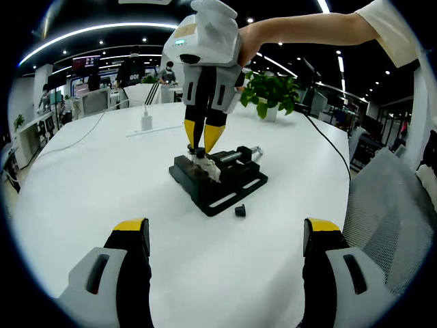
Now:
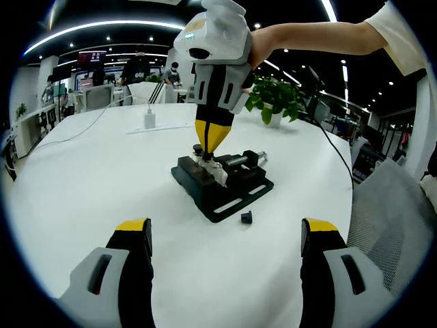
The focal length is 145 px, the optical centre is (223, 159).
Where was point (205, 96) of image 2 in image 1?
[194, 97]
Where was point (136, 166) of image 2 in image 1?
[136, 167]
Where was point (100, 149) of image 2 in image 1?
[100, 153]
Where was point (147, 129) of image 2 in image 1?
[145, 131]
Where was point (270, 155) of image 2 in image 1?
[265, 149]
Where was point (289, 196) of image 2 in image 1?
[284, 189]
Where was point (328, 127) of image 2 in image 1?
[326, 118]
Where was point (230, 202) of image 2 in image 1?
[225, 197]
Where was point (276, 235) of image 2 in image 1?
[271, 227]
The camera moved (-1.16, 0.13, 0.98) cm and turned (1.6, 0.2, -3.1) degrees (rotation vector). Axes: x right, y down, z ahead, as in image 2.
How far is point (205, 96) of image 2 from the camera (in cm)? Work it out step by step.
In image 1: (194, 97)
Lens distortion: too large to triangulate
Estimated depth ≈ 18.2 cm
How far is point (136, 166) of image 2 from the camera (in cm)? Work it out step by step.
In image 1: (136, 167)
Lens distortion: too large to triangulate
Estimated depth ≈ 25.9 cm
